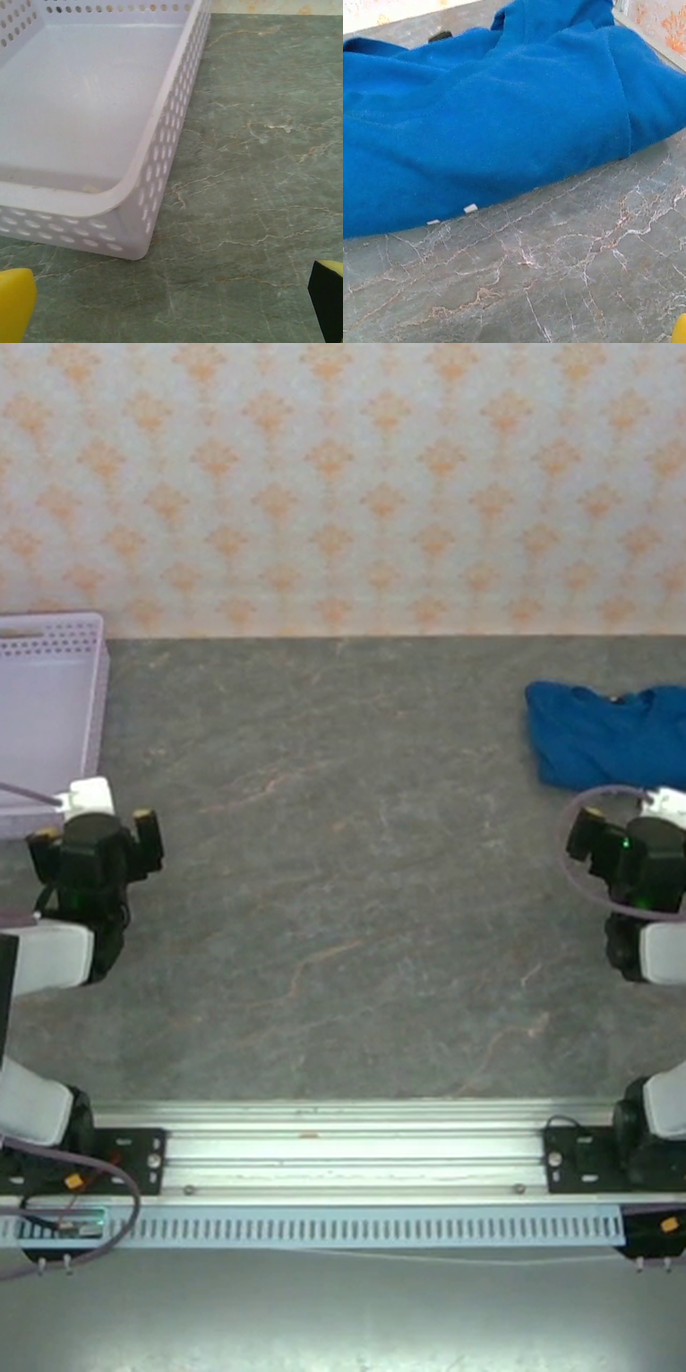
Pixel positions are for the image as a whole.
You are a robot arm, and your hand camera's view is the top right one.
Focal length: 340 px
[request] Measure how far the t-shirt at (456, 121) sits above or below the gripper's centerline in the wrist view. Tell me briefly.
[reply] The t-shirt at (456, 121) is 3.4 cm up.
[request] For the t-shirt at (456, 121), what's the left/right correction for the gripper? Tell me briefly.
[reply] About 2.4 cm left.
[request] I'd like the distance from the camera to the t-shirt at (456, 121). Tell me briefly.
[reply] Somewhere near 17.4 cm.
